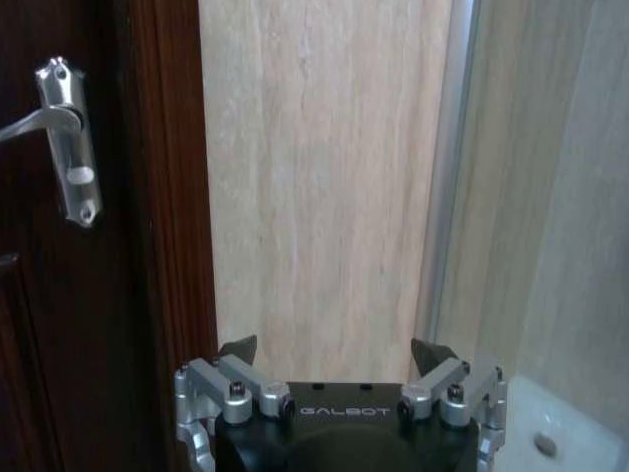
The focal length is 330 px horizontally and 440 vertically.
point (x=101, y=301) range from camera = 45 cm
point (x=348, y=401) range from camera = 14 cm
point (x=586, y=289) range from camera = 76 cm
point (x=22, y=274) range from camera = 39 cm
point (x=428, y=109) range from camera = 65 cm
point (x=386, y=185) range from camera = 62 cm
